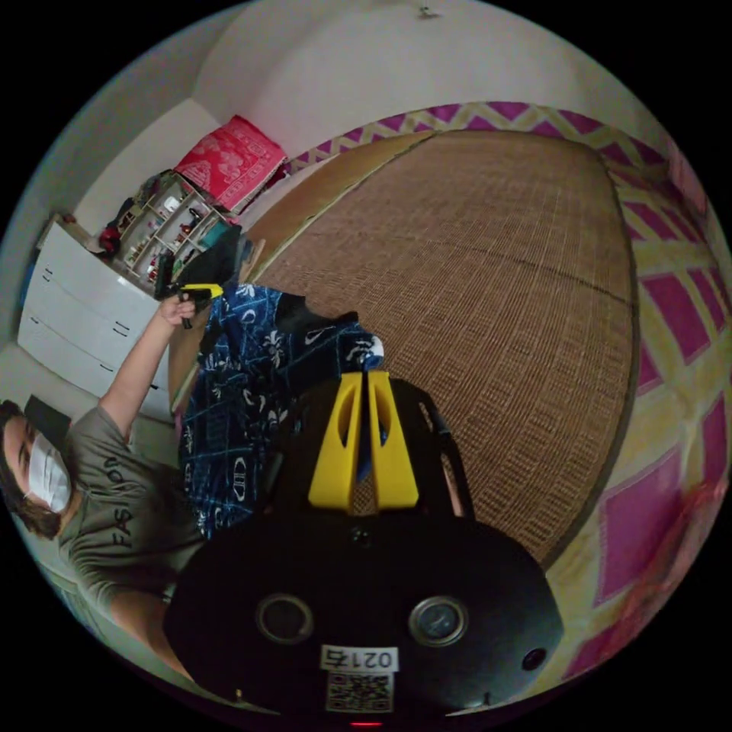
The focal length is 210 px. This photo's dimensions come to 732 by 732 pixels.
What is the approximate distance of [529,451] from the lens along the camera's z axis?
20.6 cm

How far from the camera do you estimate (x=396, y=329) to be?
0.353 meters

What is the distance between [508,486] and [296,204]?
1.477m

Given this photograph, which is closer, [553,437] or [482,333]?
[553,437]

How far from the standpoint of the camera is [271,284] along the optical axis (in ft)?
2.098

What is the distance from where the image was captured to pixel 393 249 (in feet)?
1.453

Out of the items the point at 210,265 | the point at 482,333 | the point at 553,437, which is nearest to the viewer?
the point at 553,437

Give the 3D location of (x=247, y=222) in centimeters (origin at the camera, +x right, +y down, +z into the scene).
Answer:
(-117.0, -145.2, 160.3)

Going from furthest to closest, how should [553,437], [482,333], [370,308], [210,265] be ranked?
[210,265]
[370,308]
[482,333]
[553,437]

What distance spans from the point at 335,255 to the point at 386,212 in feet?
0.691

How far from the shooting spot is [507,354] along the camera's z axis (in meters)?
0.260

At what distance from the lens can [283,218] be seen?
97.0 centimetres

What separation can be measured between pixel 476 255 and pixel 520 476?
36.8cm

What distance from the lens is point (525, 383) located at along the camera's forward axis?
0.236 meters

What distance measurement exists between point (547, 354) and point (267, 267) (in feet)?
2.914

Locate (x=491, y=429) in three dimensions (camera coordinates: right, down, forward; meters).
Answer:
(0.153, 0.071, 0.237)

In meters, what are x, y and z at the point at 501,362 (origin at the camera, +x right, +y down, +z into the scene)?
(0.180, -0.013, 0.260)

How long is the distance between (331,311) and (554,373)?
41.3cm

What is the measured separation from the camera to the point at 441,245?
15.25 inches

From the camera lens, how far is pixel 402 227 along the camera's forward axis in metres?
0.467

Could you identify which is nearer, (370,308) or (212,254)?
(370,308)

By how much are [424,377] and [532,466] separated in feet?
0.612

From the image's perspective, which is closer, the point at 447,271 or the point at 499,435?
the point at 499,435
